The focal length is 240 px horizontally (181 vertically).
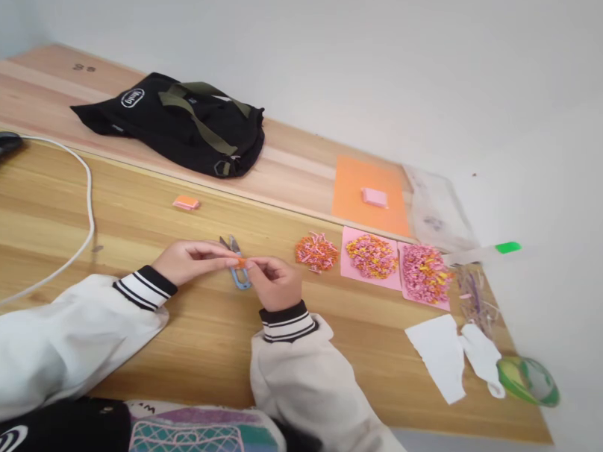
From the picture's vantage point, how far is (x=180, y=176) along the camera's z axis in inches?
16.20

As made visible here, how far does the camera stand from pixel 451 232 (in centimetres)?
64.5

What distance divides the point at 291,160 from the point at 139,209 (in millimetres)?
370

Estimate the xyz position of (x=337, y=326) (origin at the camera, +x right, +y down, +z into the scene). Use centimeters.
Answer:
(5.3, 20.5, 37.1)

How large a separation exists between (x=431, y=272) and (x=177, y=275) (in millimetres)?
455

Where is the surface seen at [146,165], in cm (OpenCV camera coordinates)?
(-28.0, -14.5, 39.4)

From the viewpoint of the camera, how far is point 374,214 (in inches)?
22.48

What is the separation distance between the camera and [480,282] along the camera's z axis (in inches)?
22.94

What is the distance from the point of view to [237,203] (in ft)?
1.414

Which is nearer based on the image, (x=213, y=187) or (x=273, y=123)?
(x=213, y=187)

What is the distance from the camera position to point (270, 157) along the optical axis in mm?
548

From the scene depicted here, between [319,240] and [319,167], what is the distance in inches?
10.91

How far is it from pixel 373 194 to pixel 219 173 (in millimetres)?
378

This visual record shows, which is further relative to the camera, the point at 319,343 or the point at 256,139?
the point at 256,139

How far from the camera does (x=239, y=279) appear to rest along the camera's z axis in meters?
0.341

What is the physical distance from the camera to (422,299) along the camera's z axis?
0.474m

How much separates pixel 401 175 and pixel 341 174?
210mm

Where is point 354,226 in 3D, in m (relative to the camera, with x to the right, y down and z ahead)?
(0.108, 0.000, 0.517)

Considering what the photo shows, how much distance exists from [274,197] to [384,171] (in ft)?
1.250

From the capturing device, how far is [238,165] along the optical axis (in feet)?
1.489

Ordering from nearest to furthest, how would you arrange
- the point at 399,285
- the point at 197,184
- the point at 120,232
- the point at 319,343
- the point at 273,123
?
the point at 319,343 < the point at 120,232 < the point at 197,184 < the point at 399,285 < the point at 273,123

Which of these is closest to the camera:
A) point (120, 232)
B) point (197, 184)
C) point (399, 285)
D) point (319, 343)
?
point (319, 343)

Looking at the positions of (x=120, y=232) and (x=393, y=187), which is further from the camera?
(x=393, y=187)
